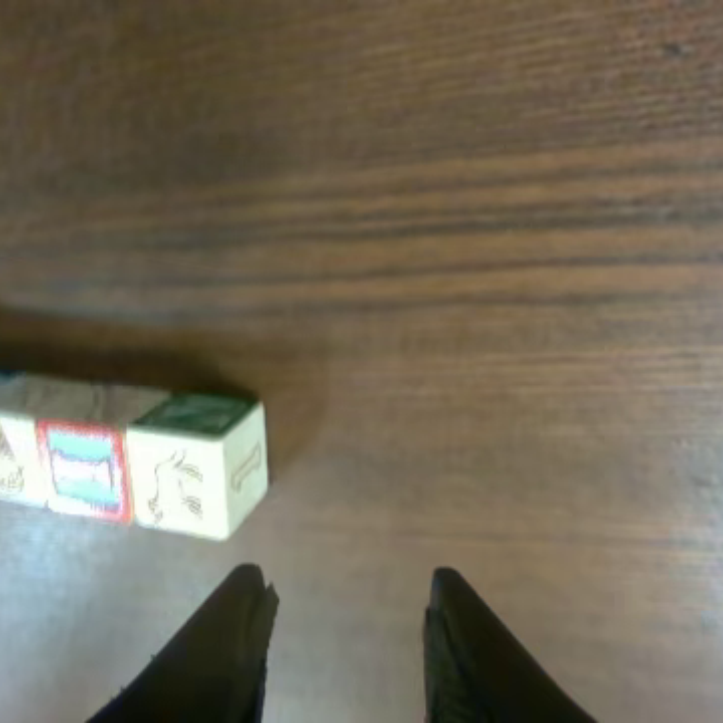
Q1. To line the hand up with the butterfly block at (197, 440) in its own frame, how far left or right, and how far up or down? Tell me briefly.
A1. The gripper should go 3.9 cm left and 2.0 cm down.

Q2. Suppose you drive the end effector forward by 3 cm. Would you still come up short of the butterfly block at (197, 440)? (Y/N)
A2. Y.

